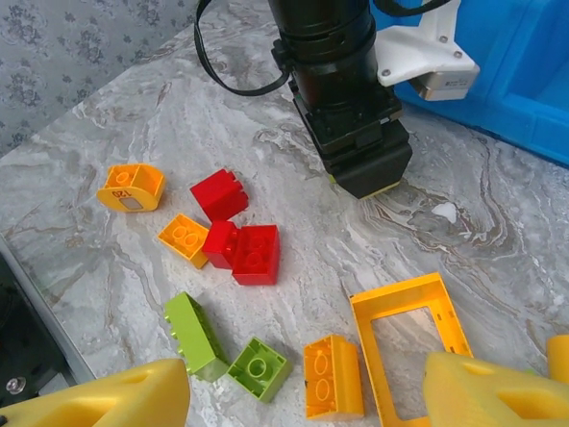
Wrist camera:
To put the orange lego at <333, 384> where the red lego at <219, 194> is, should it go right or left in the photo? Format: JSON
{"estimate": "left"}
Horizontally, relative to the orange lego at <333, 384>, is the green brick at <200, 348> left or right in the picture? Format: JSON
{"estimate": "left"}
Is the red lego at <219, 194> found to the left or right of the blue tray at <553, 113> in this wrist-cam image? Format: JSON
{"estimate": "left"}
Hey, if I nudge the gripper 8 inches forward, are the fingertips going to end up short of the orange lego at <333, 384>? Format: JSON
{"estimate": false}
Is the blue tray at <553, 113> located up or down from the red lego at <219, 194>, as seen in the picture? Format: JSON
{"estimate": "up"}
